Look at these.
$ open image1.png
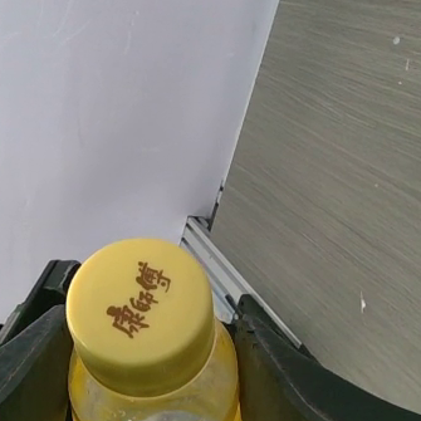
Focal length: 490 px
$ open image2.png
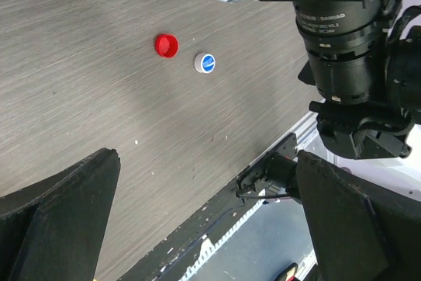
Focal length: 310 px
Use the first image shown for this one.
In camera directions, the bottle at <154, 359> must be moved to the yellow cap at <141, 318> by 3 mm to the left, 8 mm up and 5 mm forward.
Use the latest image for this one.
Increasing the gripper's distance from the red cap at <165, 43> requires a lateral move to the right.
